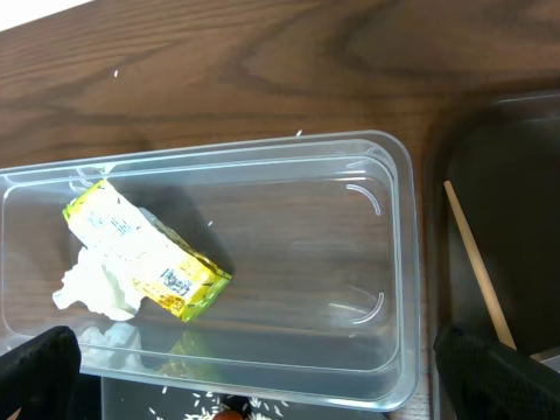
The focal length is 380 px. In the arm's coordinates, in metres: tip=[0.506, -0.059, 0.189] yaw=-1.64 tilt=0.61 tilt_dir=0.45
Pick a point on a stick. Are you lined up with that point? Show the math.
Stick: pixel (474, 256)
Going straight down, the gripper lands at: (342, 275)
Gap right in the image ≈ 0.086 m
Gap up in the image ≈ 0.016 m
Image right, in the arm's axes = (cos(yaw), sin(yaw)) = (cos(-1.64), sin(-1.64)) = (-0.069, -0.998)
Image up, in the arm's axes = (-sin(yaw), cos(yaw)) = (0.998, -0.069)
Move = gap right * image right + gap up * image up = 0.086 * (-0.069, -0.998) + 0.016 * (0.998, -0.069) = (0.010, -0.087) m
Target = tip + move = (0.506, -0.059) + (0.010, -0.087) = (0.516, -0.146) m
Distance to move = sqrt(0.010^2 + (-0.087)^2) = 0.088 m
Lined up (within 0.02 m)? 0.088 >= 0.02, so no
